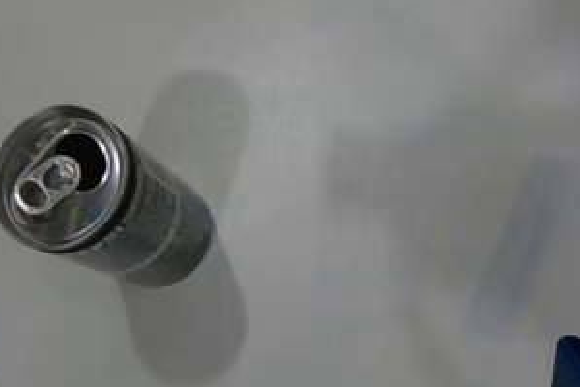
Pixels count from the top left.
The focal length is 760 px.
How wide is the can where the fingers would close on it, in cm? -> The can: about 4.6 centimetres.
